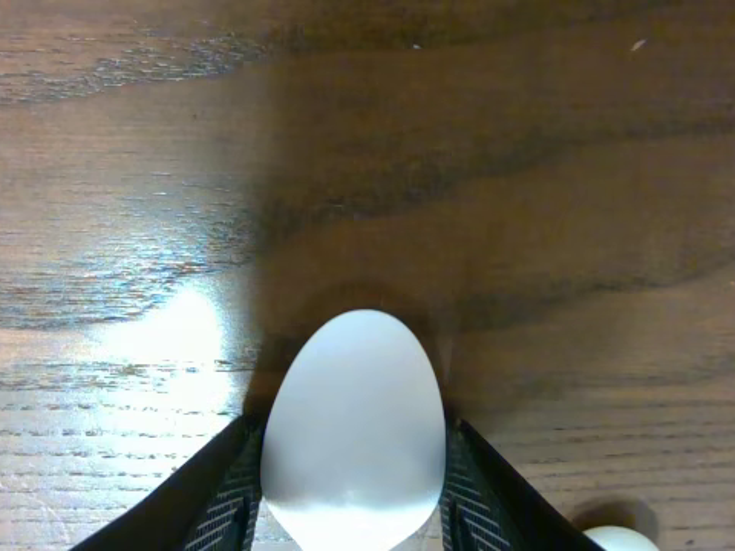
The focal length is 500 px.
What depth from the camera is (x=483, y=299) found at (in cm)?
8.8

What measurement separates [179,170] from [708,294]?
93 millimetres

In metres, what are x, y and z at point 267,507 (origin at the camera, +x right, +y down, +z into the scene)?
(-0.021, 0.048, 0.101)

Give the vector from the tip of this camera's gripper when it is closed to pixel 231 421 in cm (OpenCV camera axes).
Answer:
(-2.2, -0.6, 0.0)

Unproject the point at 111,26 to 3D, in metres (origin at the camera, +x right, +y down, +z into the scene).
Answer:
(-0.038, -0.037, 0.071)

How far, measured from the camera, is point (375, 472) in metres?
0.090

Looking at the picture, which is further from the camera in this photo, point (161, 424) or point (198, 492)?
point (161, 424)

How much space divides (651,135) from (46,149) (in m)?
0.096

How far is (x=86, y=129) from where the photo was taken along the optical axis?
7.6cm

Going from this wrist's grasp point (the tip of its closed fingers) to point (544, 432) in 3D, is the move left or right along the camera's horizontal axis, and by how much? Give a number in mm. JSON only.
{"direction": "right", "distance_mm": 38}

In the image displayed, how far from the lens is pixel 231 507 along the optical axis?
0.248 feet

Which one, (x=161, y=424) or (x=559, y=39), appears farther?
(x=161, y=424)

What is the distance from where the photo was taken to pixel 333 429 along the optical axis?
0.089m

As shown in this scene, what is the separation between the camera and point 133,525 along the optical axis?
2.33 inches

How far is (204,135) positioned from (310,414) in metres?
0.051

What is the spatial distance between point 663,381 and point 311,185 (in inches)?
2.93

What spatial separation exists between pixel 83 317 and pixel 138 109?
39mm

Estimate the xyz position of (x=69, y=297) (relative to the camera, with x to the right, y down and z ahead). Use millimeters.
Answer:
(-53, 4, 86)

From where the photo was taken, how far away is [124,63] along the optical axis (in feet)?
0.240

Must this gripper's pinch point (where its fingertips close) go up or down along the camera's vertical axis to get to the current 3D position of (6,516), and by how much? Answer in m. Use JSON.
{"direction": "down", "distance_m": 0.017}

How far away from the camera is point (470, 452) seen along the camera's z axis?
0.263 feet

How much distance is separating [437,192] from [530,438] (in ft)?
0.173

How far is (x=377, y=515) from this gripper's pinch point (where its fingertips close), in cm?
1.2

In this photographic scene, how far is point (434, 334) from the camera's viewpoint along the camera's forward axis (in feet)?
0.295
